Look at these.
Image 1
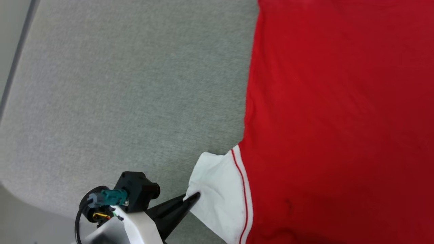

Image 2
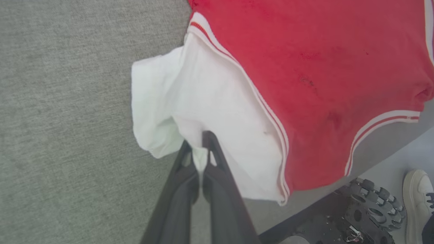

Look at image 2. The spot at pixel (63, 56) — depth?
132 millimeters
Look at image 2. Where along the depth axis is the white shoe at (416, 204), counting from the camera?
768 millimeters
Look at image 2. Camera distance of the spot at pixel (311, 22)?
202 millimeters
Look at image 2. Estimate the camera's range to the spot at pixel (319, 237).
466 millimeters
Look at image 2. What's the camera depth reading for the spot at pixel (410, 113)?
258 millimeters
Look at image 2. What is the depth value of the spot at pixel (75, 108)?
133 millimeters
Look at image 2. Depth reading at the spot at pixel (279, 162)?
181 millimeters
